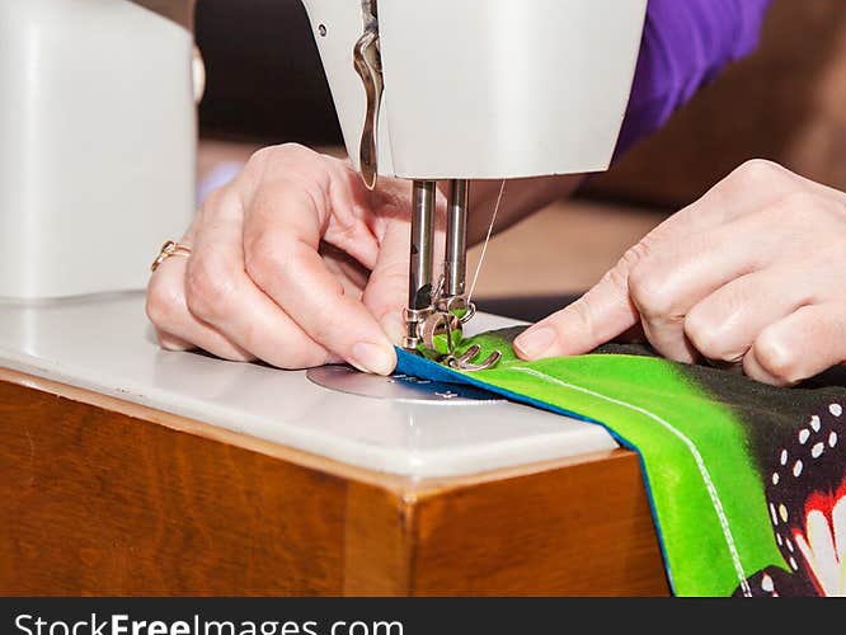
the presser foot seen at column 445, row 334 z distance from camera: 26.4 inches
